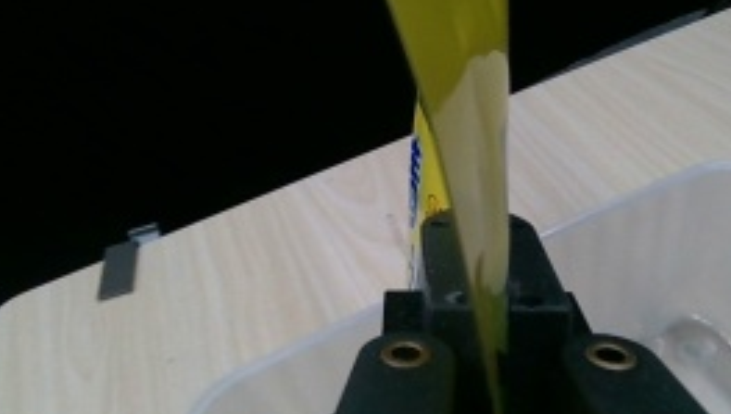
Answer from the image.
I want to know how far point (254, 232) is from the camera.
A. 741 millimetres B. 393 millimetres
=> B. 393 millimetres
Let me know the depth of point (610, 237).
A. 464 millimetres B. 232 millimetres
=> B. 232 millimetres
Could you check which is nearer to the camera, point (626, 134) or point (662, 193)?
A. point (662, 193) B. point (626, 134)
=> A. point (662, 193)
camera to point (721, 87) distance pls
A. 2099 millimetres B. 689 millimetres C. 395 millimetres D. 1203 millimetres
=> C. 395 millimetres
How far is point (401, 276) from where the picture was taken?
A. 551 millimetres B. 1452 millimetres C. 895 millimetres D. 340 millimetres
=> D. 340 millimetres
